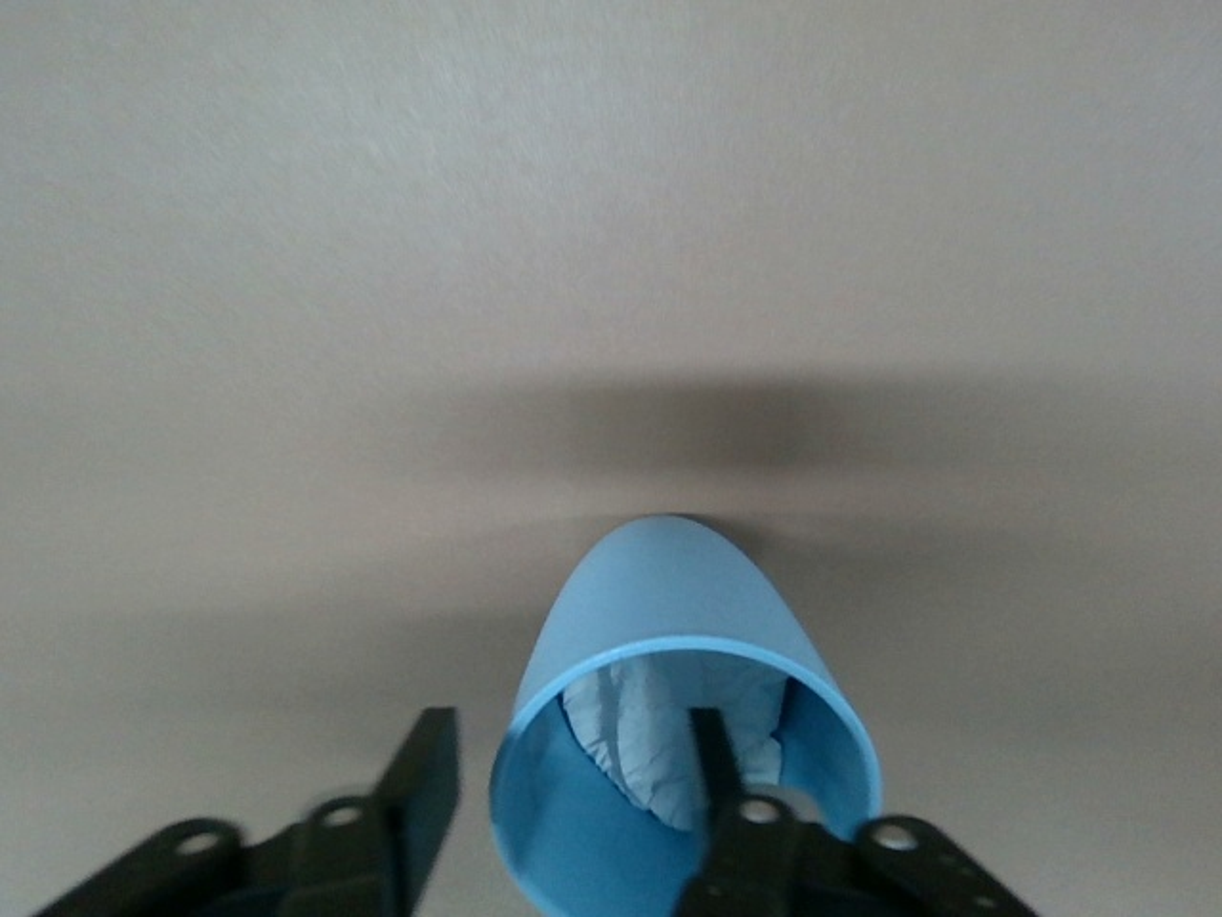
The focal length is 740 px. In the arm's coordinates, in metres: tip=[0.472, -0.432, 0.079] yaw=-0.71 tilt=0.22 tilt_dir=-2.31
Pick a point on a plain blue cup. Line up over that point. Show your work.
Plain blue cup: pixel (663, 583)
Where the gripper would land: (576, 685)
Gap right in the picture ≈ 0.021 m
Gap up in the picture ≈ 0.030 m
Picture right, in the arm's axes = (cos(yaw), sin(yaw)) = (cos(-0.71), sin(-0.71)) = (0.758, -0.652)
Picture up, in the arm's axes = (-sin(yaw), cos(yaw)) = (0.652, 0.758)
Move = gap right · picture right + gap up · picture up = 0.021 · (0.758, -0.652) + 0.030 · (0.652, 0.758) = (0.035, 0.009) m
Target = tip + move = (0.472, -0.432) + (0.035, 0.009) = (0.507, -0.423) m
Length of the move = √(0.035² + 0.009²) = 0.036 m
Lined up already (within 0.02 m)? 0.036 ≥ 0.02, so no
